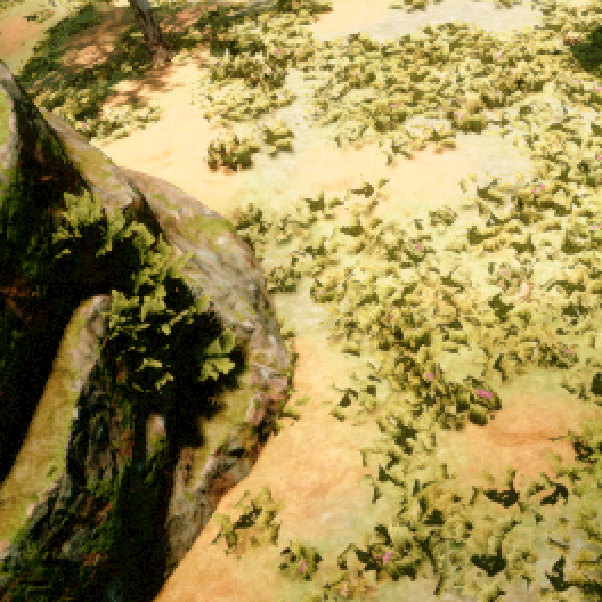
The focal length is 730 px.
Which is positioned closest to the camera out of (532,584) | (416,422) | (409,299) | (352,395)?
(532,584)

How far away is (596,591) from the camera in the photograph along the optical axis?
6.61 m

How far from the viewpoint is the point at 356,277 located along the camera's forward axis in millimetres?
10577

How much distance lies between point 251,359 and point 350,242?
2661 millimetres

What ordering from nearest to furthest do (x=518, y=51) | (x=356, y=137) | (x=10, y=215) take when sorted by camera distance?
(x=10, y=215) < (x=356, y=137) < (x=518, y=51)

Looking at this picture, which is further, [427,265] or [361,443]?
[427,265]

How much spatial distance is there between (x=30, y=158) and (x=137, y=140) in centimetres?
625

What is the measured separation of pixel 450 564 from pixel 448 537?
270 millimetres

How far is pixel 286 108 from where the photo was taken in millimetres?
12785

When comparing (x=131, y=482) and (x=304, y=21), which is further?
(x=304, y=21)

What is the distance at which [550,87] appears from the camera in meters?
12.8

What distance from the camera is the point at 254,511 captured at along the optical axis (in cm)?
847

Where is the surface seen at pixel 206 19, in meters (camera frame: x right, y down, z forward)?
(-2.02, -6.29, 16.18)

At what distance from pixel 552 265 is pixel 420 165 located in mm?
2791

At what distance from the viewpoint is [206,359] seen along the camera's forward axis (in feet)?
28.7

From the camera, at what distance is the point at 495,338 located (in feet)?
30.4

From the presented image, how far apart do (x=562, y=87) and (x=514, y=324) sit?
18.3ft

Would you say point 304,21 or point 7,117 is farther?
point 304,21

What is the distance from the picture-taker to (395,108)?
40.1 ft

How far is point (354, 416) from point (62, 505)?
3.68m

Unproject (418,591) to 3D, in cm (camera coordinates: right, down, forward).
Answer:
(121, 287, 731)

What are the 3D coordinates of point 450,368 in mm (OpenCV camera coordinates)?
(1940, 836, 9174)

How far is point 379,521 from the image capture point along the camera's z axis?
7986 millimetres
